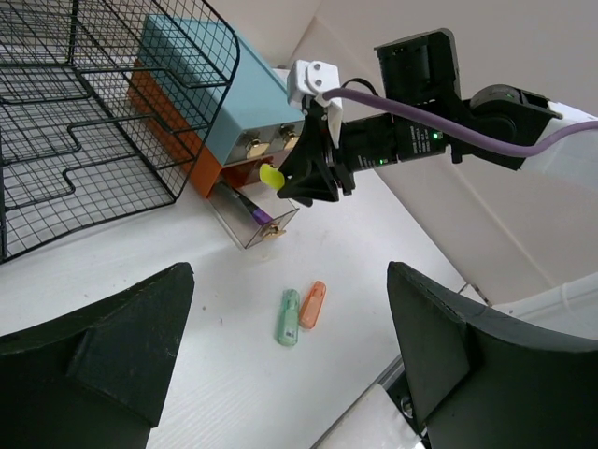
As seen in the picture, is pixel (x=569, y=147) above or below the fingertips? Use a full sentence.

In the picture, pixel (x=569, y=147) is above the fingertips.

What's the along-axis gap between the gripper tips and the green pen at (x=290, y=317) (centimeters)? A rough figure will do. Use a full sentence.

Moving straight along its axis, the tool tip reaches the level of the green pen at (x=290, y=317) after 14 centimeters.

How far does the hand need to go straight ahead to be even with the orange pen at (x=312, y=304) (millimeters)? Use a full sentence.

The remaining forward travel before the fingers are even with the orange pen at (x=312, y=304) is 171 millimeters.

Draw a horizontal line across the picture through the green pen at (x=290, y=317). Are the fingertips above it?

Yes.

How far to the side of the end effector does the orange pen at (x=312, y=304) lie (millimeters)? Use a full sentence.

Measured left/right from the fingertips, the orange pen at (x=312, y=304) sits 22 millimeters right.

